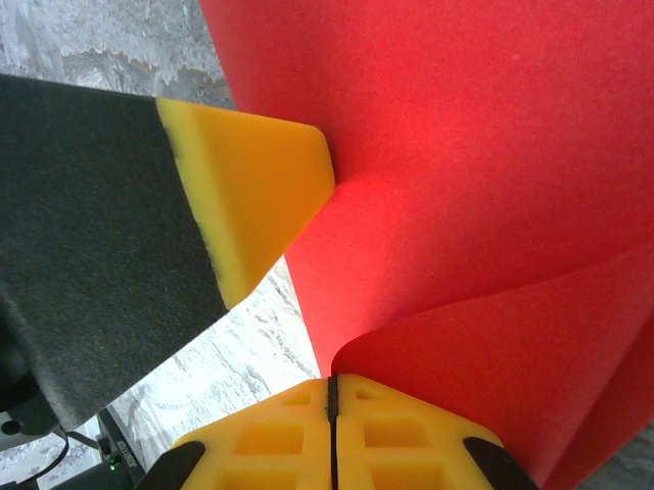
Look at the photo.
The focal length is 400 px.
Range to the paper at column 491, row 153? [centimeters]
Approx. 6.4 centimeters.
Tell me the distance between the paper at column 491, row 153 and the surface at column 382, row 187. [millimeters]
Approx. 24 millimeters.
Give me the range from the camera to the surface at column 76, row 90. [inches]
Approx. 2.1 inches.
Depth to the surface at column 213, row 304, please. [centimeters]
Approx. 6.8 centimeters.
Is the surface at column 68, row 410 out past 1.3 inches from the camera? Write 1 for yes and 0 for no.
1
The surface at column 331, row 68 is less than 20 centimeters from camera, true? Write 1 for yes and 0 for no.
1
